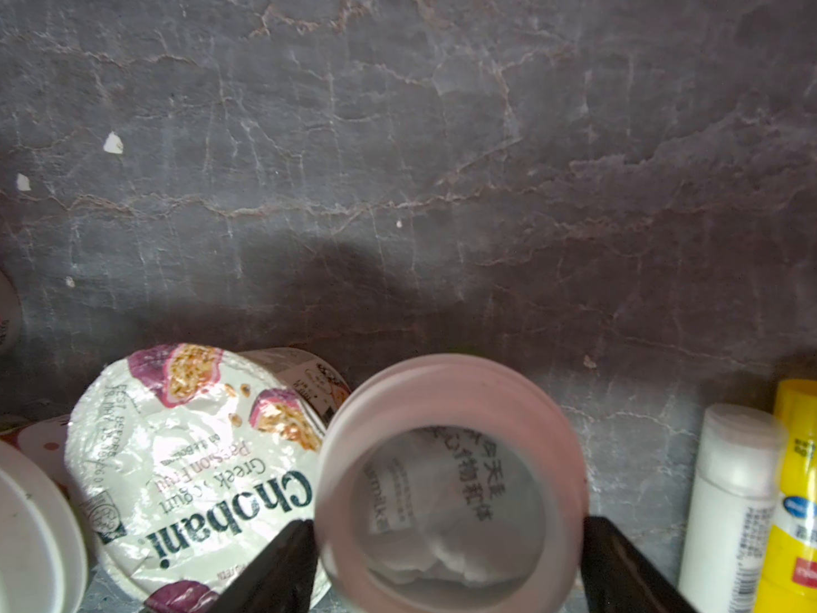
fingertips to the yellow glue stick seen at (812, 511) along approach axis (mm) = 31
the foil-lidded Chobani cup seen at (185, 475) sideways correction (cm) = left 8
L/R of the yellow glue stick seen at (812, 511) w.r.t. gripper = right
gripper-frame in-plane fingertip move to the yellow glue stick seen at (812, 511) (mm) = right 132, down 26
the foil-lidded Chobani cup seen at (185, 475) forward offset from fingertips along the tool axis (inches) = 1
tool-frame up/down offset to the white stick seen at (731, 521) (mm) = down 35
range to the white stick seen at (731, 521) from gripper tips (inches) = 5
